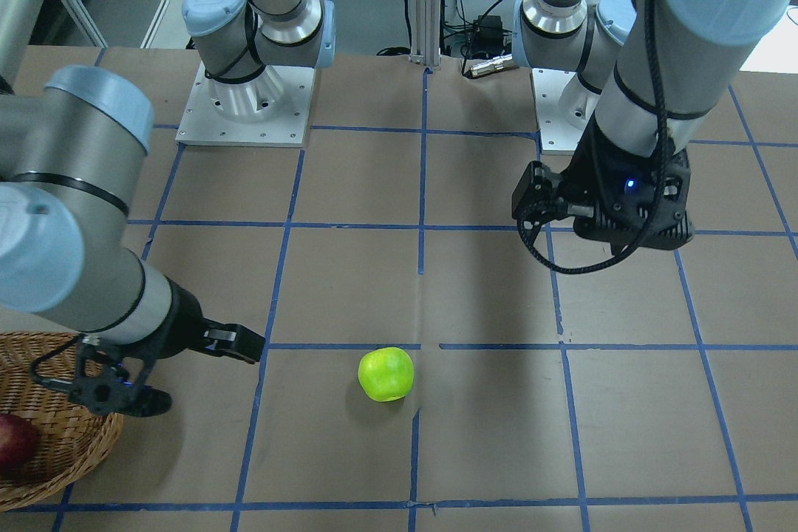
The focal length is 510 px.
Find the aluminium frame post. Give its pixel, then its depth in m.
(425, 15), 1.092 m
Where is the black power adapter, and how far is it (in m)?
(488, 37), 2.215 m
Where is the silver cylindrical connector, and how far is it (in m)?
(497, 63), 1.173 m
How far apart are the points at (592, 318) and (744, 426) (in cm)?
28.5
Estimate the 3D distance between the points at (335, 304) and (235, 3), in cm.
54.7
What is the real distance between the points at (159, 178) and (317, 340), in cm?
47.7
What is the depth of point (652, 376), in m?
0.846
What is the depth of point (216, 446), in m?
0.762
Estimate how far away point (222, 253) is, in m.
0.920
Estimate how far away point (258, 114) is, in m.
1.058
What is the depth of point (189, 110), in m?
1.082
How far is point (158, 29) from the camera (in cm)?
227.0
